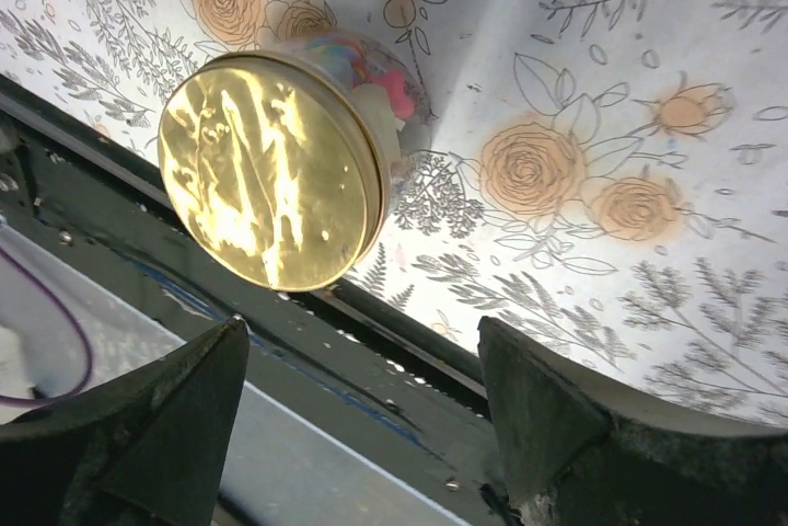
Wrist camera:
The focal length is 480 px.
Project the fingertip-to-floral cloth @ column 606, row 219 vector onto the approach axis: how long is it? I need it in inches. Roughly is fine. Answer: 2in
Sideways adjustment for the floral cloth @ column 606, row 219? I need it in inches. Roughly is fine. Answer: right 4in
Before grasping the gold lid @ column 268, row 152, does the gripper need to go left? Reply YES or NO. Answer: YES
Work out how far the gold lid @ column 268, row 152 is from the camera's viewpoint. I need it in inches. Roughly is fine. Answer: 6in
